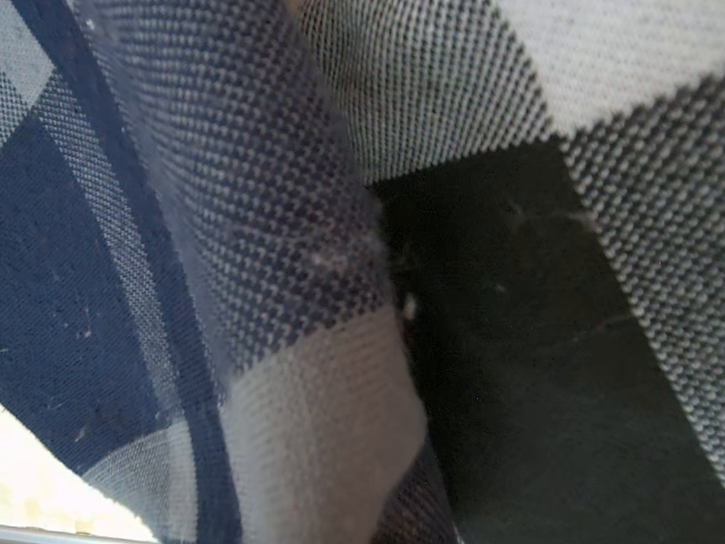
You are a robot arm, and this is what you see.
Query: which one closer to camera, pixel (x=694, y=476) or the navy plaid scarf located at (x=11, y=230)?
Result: pixel (x=694, y=476)
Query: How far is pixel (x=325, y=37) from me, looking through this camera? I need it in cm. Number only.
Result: 10.7
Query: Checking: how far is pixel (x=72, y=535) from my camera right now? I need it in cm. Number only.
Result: 28.1
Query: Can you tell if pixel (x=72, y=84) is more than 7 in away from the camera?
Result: no
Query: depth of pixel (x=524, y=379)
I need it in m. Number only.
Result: 0.113
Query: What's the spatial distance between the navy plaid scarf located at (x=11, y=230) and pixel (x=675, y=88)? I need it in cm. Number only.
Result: 17.0
